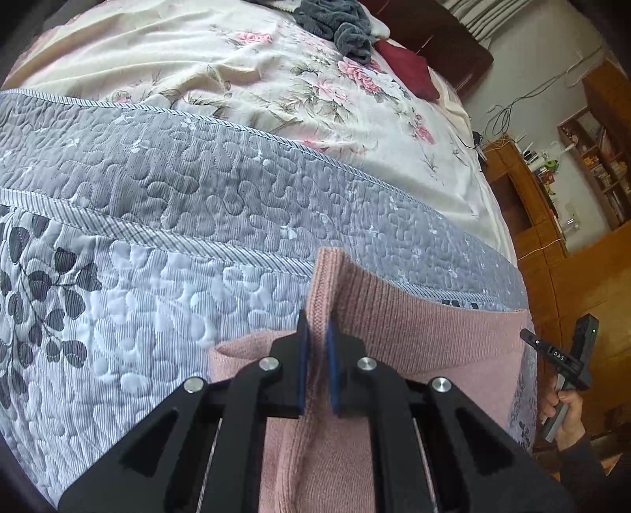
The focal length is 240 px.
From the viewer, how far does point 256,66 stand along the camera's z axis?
29.3 cm

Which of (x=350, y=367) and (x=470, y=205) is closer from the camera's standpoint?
(x=350, y=367)

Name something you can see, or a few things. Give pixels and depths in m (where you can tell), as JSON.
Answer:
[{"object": "grey quilted bedspread", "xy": [165, 206], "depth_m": 0.172}, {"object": "pink knit sweater", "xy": [399, 324]}]

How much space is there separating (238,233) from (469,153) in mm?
1081

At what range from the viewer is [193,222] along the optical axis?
188 millimetres

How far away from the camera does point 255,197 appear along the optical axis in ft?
0.759

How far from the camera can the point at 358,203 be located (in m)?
0.323

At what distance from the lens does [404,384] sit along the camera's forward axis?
0.066 m

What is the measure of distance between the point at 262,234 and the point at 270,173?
71mm

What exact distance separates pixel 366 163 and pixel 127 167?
30.2 cm

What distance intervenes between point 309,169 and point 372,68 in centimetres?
59.2

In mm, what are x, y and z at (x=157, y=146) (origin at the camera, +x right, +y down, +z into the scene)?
(-147, -104, 171)

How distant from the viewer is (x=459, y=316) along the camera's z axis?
0.212 m

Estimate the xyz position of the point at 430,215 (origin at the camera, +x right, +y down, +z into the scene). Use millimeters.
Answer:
(201, -78, 394)

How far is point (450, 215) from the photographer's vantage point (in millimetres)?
441

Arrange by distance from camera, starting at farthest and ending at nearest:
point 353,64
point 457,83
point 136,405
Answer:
point 457,83, point 353,64, point 136,405

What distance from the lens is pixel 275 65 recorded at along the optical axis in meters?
0.333

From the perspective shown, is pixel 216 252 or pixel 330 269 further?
pixel 216 252
